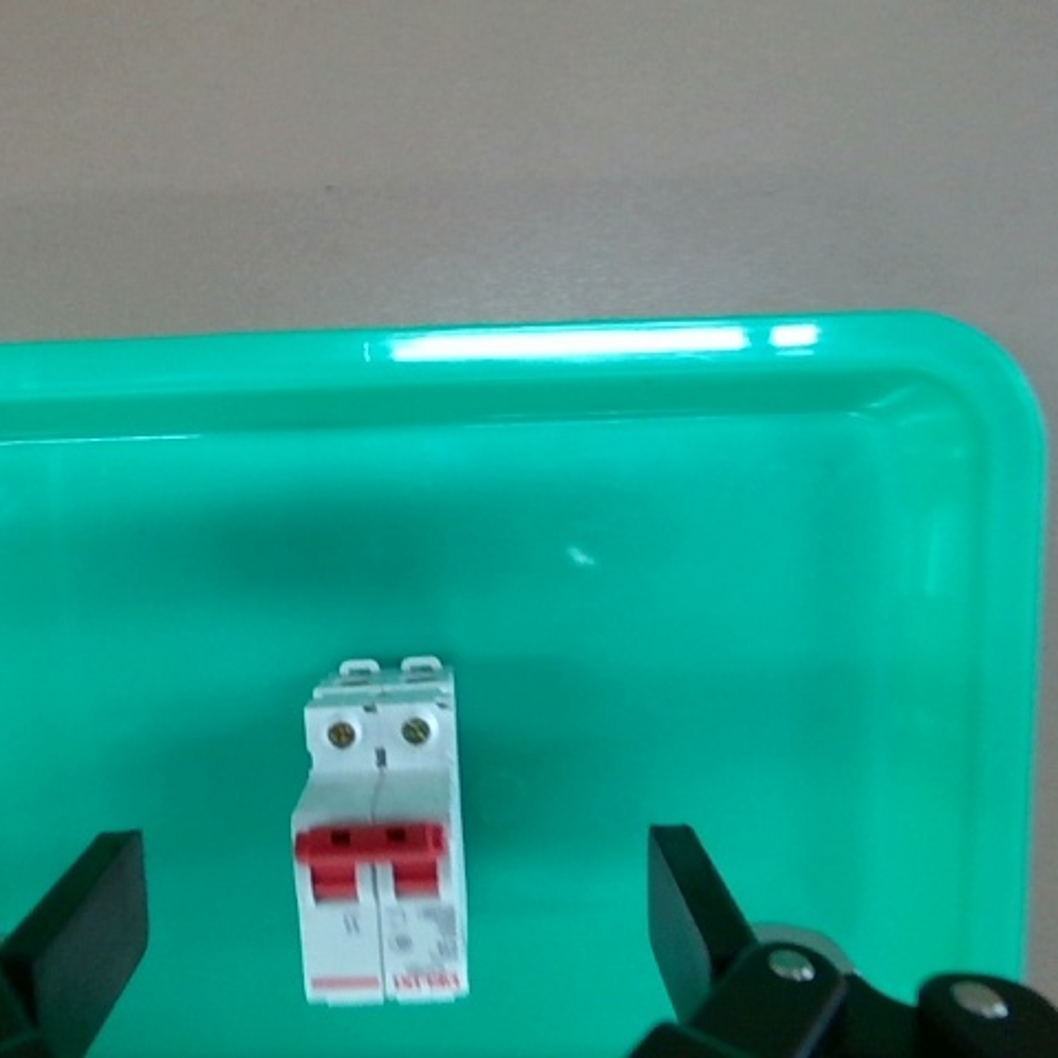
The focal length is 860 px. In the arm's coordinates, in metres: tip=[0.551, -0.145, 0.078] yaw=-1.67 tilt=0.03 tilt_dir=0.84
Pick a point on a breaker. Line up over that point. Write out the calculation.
Breaker: pixel (380, 851)
Where the gripper would land: (407, 777)
Gap right in the image ≈ -0.005 m
Gap up in the image ≈ -0.011 m
Image right, in the arm's axes = (cos(yaw), sin(yaw)) = (cos(-1.67), sin(-1.67)) = (-0.099, -0.995)
Image up, in the arm's axes = (-sin(yaw), cos(yaw)) = (0.995, -0.099)
Move = gap right · image right + gap up · image up = -0.005 · (-0.099, -0.995) + (-0.011) · (0.995, -0.099) = (-0.010, 0.006) m
New position = tip + move = (0.551, -0.145) + (-0.010, 0.006) = (0.541, -0.139) m
Distance to move = √((-0.010)² + 0.006²) = 0.012 m
Lined up before the move (within 0.02 m)? 0.012 < 0.02, so yes
